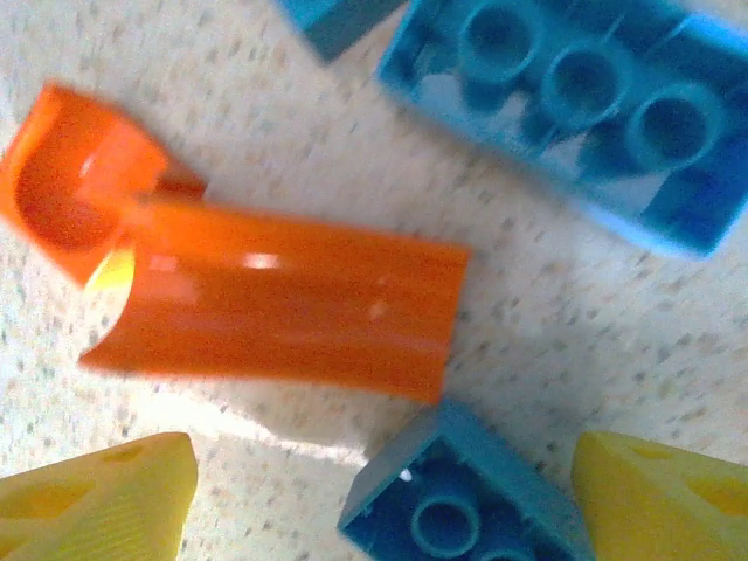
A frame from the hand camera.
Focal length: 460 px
Q: Tell me the name of whichever is closer to the gripper's fingertips, the long blue brick at column 574, row 105 or the small blue brick at column 462, row 508.
A: the small blue brick
Q: For the gripper to line itself up with the orange curved brick at column 292, row 304, does it need to move left or right?
A: left
Q: Considering only the image's vertical axis, to reach the orange curved brick at column 292, row 304, which way does the long blue brick at column 574, row 105 need to move?
A: down
